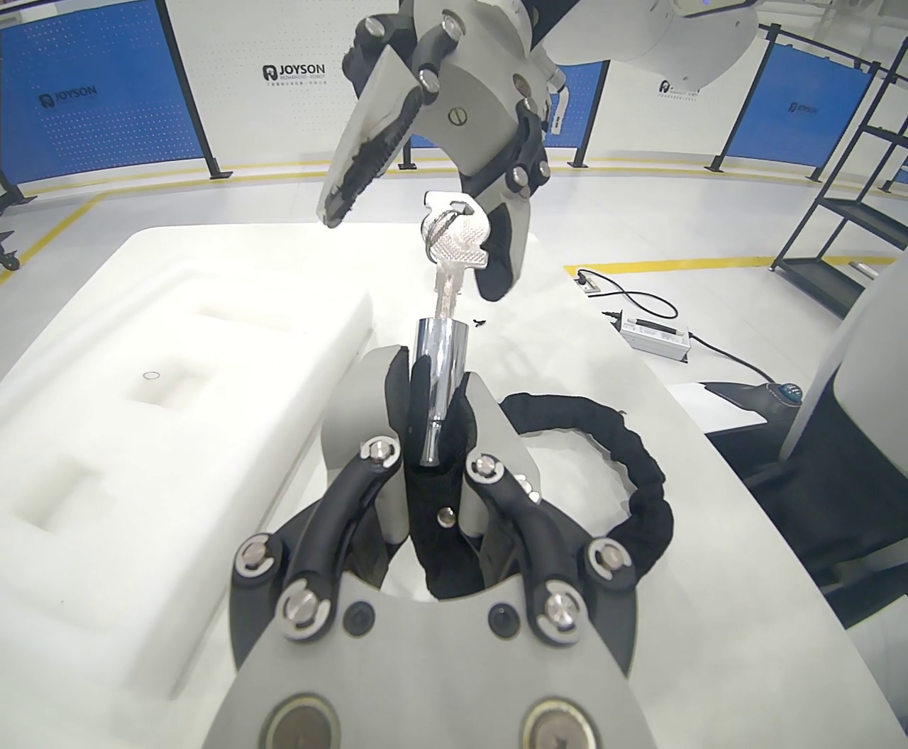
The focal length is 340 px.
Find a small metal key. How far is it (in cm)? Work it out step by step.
Position in the image: (455, 227)
Endpoints: (455, 193), (455, 303)
Span in the image = 303 - 193 = 110 px
Real span: about 3.8 cm
Distance from the camera = focal length * real span / span in the image = 340 * 3.8 / 110 = 11.7 cm
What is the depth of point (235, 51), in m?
2.06
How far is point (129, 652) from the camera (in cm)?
12.4
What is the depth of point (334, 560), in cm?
6.8
